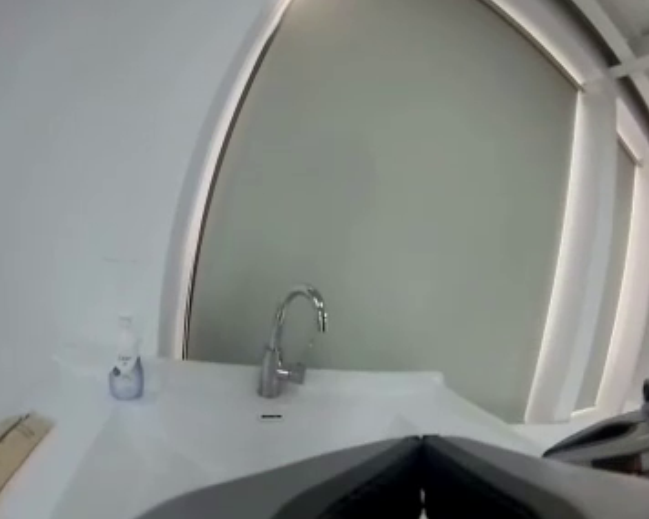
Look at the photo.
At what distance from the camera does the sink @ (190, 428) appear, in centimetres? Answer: roughly 48 cm
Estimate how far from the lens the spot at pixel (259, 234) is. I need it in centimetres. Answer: roughly 78 cm
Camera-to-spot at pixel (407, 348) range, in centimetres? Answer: roughly 87 cm
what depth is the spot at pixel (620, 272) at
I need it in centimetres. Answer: roughly 124 cm
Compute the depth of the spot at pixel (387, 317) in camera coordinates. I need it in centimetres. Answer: roughly 85 cm
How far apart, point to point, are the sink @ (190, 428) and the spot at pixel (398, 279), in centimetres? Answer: roughly 69 cm
